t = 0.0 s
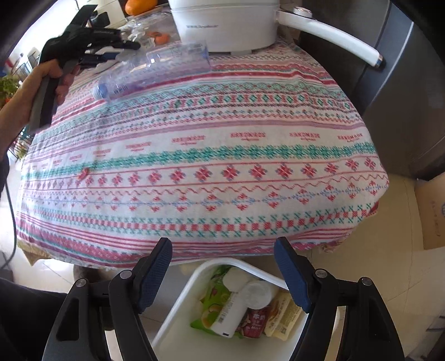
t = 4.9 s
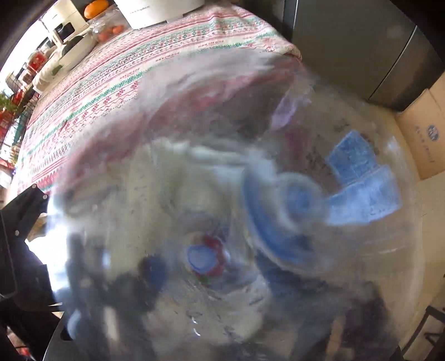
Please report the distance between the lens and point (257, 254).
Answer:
4.8 inches
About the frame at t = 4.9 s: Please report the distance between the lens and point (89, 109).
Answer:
7.6 inches
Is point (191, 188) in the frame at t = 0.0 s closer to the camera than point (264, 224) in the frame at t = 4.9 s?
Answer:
No
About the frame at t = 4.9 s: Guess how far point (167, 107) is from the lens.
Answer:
6.5 inches
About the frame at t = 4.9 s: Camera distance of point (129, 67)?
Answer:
7.8 inches
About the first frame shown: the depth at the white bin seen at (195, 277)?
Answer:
7.2 inches
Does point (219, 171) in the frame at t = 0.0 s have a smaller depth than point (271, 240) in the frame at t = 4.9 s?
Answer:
No
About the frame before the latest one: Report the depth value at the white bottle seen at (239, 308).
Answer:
11.1 inches
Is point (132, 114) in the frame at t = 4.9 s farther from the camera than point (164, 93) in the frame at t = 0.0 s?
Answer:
No
